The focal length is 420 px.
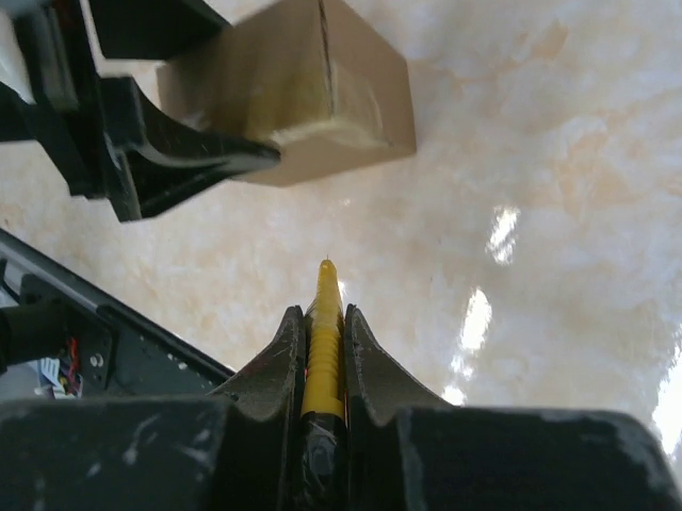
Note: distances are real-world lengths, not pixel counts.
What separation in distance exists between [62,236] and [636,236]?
0.551 metres

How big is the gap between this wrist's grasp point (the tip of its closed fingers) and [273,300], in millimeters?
187

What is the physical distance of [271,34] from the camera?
0.193 meters

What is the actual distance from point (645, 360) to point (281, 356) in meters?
0.202

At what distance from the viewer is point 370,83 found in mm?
210

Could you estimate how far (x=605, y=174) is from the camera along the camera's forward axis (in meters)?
0.213

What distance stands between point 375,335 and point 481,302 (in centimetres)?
7.5

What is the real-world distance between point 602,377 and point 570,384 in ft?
0.053

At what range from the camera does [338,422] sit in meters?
0.086

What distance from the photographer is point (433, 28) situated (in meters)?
0.254

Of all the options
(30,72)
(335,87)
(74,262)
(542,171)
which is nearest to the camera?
(30,72)

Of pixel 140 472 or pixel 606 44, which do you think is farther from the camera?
pixel 606 44

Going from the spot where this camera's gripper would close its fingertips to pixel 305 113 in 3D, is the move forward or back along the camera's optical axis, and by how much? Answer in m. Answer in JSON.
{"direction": "forward", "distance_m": 0.037}

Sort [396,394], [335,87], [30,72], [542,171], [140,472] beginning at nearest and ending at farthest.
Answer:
[140,472] → [396,394] → [30,72] → [335,87] → [542,171]

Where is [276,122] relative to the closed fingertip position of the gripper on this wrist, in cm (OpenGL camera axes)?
(-2.6, 8.4, -4.5)

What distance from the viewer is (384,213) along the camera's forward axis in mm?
277

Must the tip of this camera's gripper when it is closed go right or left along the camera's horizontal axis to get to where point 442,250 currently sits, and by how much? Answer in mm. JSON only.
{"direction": "right", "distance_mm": 67}

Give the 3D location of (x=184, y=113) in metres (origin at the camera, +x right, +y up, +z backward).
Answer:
(-0.083, 0.078, -0.222)

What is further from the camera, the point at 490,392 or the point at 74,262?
the point at 74,262

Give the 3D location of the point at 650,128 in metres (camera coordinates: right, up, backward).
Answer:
(0.152, 0.064, -0.203)

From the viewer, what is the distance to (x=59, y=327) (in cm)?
45.4

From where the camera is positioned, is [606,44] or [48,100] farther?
[606,44]

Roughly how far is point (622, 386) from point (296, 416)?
203 mm

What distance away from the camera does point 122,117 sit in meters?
0.121

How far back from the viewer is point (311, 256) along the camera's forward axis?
30.8 cm

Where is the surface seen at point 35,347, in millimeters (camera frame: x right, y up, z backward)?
(-322, -93, -435)

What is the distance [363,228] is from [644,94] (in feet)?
0.552
